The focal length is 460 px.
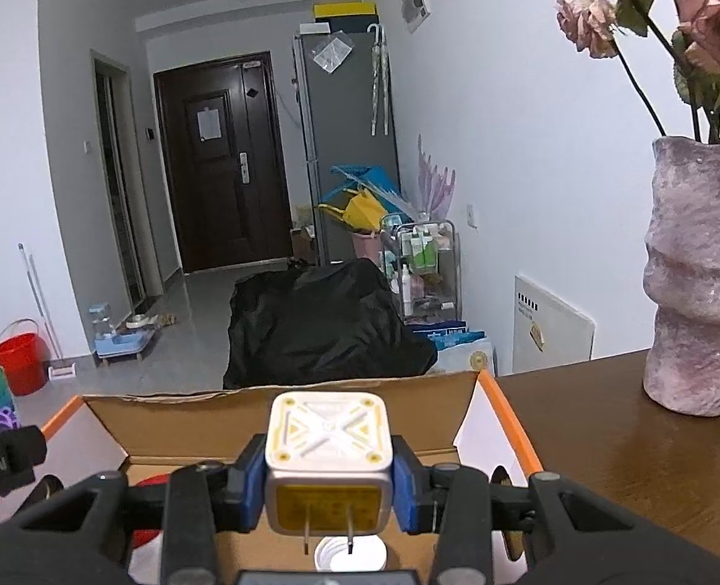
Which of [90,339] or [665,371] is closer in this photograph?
[665,371]

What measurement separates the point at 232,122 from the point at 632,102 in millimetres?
4114

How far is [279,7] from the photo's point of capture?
3.76 meters

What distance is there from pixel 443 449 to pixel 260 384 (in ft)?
3.15

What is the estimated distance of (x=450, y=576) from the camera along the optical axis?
55 mm

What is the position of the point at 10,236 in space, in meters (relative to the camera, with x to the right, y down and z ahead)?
(-1.988, -0.379, 2.080)

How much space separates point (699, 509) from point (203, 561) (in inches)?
13.19

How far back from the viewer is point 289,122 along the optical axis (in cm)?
428.1

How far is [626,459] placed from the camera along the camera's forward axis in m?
0.30

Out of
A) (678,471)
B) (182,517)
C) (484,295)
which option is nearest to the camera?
(182,517)

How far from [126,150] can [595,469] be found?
399.7 centimetres

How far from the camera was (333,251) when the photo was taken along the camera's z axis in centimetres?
289.3

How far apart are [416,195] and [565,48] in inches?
62.11

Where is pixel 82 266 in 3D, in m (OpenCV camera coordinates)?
(-1.662, -0.193, 2.419)

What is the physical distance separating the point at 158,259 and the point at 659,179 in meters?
3.96

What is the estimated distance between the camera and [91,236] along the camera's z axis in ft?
8.50

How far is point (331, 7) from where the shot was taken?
2.62 meters

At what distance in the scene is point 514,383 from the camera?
0.43 meters

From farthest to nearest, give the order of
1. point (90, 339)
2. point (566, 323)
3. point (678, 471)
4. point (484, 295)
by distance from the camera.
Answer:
point (90, 339), point (484, 295), point (566, 323), point (678, 471)

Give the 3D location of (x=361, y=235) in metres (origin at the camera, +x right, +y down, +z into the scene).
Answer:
(0.010, -0.317, 2.574)

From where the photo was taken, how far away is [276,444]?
117 mm

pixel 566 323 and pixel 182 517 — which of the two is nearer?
pixel 182 517

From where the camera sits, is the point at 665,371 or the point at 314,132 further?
the point at 314,132
